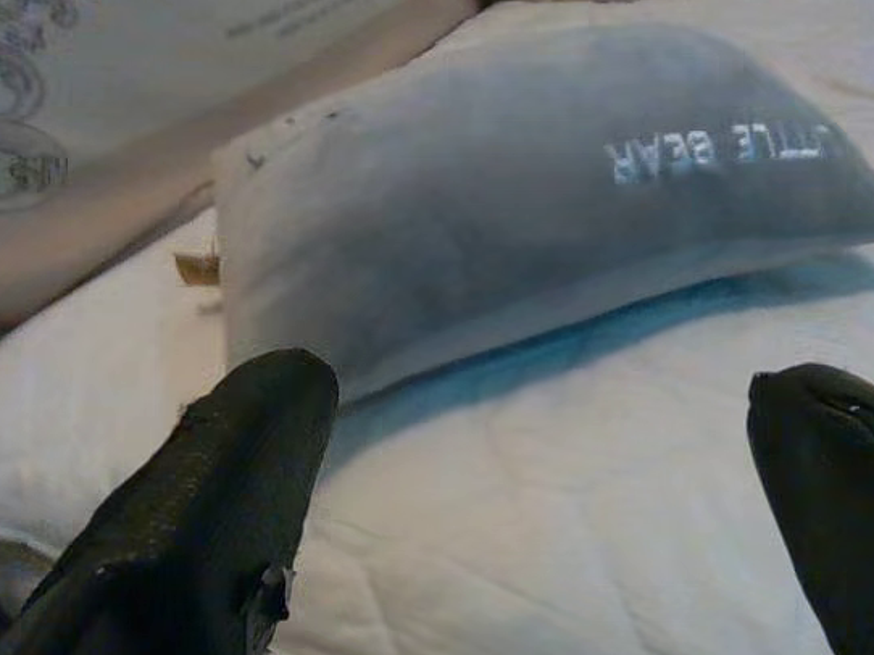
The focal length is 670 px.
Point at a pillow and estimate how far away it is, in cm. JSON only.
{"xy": [476, 202], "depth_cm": 34.0}
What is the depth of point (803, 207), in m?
0.38
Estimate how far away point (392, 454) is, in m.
0.38
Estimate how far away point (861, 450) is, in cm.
7.4
